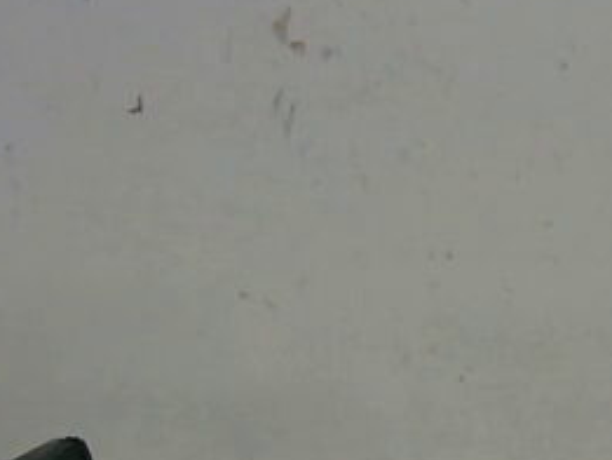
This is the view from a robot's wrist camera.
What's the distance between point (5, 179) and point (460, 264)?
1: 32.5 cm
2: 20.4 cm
2
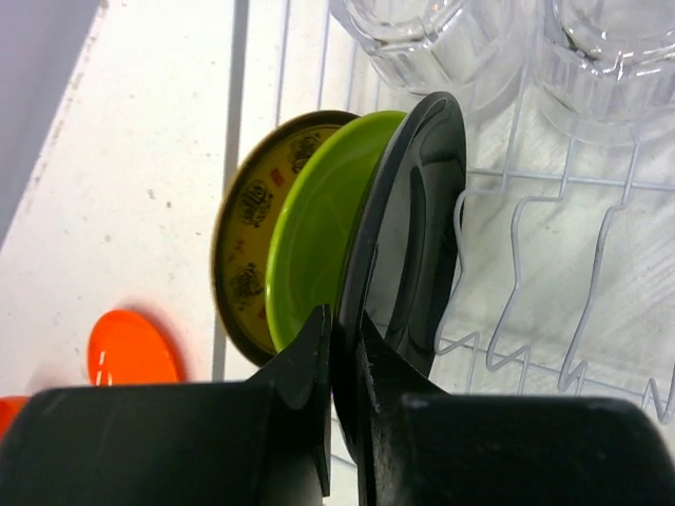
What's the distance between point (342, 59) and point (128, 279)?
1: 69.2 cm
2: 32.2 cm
2
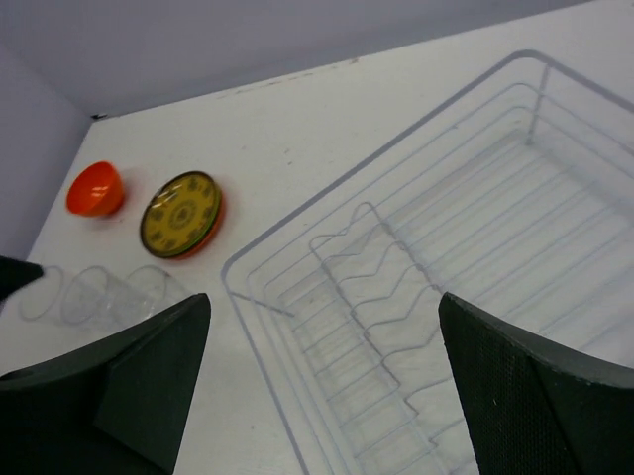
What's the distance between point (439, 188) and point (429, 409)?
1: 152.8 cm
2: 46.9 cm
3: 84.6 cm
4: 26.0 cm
4
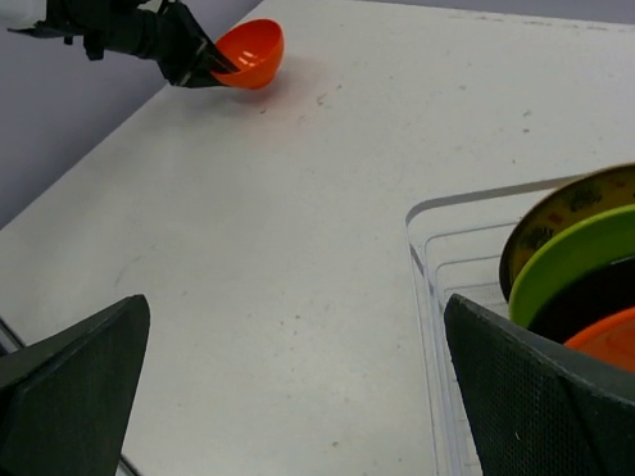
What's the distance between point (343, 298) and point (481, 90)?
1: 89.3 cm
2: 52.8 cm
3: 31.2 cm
3
